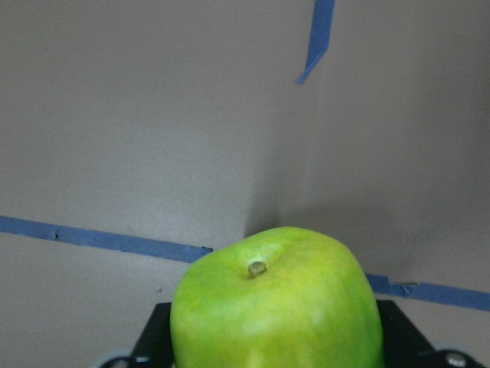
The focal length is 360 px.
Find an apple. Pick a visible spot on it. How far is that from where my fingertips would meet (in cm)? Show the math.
Where the fingertips would meet: at (272, 312), depth ≈ 16.0 cm
Apple: at (283, 298), depth ≈ 11.7 cm
Forward = object depth - fingertip depth = 11.7 - 16.0 = -4.3 cm
Right of the fingertips ≈ 0.0 cm
Down from the fingertips ≈ -2.0 cm
Distance = √(forward² + right² + down²) = √((-4.3)² + 0.0² + (-2.0)²) = 4.7 cm
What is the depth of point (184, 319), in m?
0.124
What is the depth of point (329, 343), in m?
0.113
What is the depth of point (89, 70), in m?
0.199
